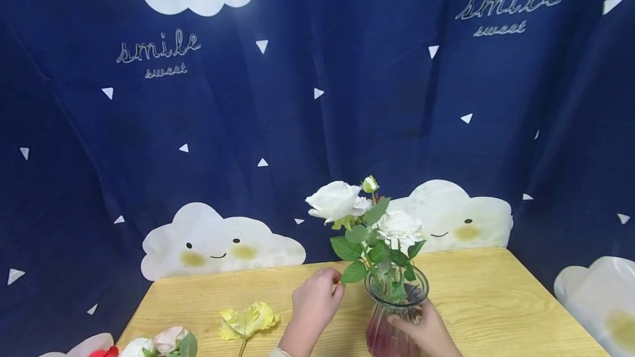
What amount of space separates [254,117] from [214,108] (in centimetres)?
8.2

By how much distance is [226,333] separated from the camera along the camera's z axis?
1.990 ft

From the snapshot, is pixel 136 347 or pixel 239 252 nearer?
pixel 136 347

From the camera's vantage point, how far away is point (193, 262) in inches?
29.93

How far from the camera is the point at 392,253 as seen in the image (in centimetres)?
47.2

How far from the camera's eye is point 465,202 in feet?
2.230

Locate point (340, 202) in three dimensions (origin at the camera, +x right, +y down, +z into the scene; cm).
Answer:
(3.2, 3.9, 39.3)

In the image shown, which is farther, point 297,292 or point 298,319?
point 297,292

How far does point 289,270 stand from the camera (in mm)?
769

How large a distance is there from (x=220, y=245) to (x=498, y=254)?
0.737 metres

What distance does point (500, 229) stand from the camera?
73.5 cm

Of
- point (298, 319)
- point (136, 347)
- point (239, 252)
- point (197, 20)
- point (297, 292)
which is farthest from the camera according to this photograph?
point (239, 252)

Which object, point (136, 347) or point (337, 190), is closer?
point (337, 190)

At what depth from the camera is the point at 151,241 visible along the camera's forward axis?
0.701m

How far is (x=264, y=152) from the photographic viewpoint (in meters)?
0.592

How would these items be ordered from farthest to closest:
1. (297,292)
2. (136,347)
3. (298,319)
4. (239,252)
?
(239,252), (136,347), (297,292), (298,319)

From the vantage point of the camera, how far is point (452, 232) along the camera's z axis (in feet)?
2.428

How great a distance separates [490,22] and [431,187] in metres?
0.375

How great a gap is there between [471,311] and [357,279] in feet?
1.124

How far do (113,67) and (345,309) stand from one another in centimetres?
70.7

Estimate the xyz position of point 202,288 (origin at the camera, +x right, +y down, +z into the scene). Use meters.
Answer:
(-0.314, 0.332, 0.738)

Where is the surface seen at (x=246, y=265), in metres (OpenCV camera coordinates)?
(-0.203, 0.277, 0.777)

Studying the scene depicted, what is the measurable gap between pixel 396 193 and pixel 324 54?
384 mm
